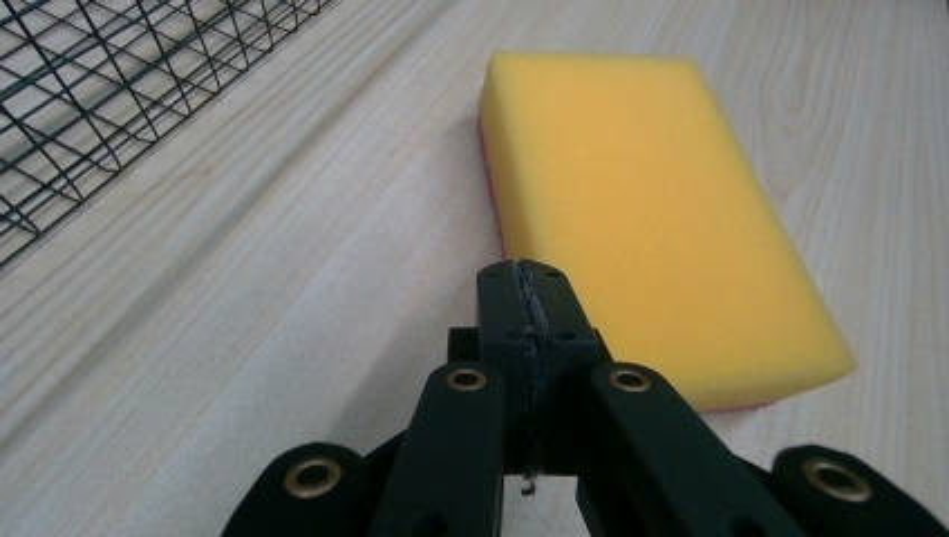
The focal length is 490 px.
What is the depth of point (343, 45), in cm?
18.2
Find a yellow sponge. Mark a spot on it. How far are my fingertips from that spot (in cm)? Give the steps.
Where the fingertips would meet: at (516, 301), depth ~ 11.4 cm
Yellow sponge: at (630, 202), depth ~ 12.7 cm
Forward = object depth - fingertip depth = 12.7 - 11.4 = 1.3 cm
Right of the fingertips ~ 3.1 cm
Down from the fingertips ~ -2.5 cm
Straight-line distance = sqrt(forward**2 + right**2 + down**2) = sqrt(1.3**2 + 3.1**2 + (-2.5)**2) = 4.2 cm
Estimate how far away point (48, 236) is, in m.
0.130
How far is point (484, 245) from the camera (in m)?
0.150
